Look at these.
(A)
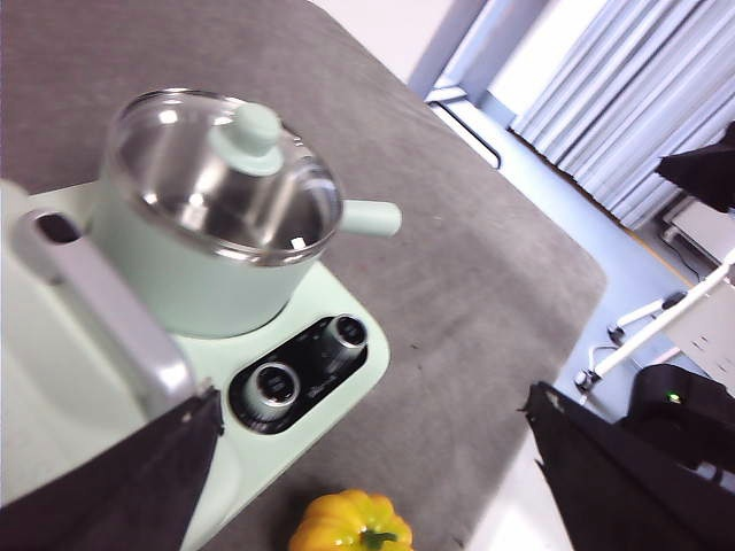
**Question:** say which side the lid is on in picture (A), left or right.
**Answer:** left

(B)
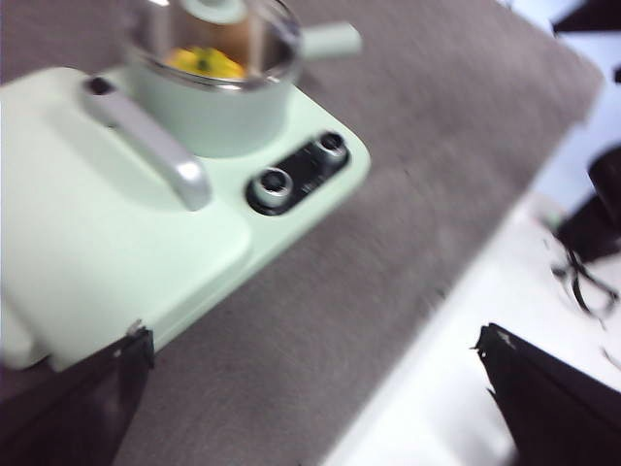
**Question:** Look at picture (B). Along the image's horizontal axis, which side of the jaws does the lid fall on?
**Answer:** left

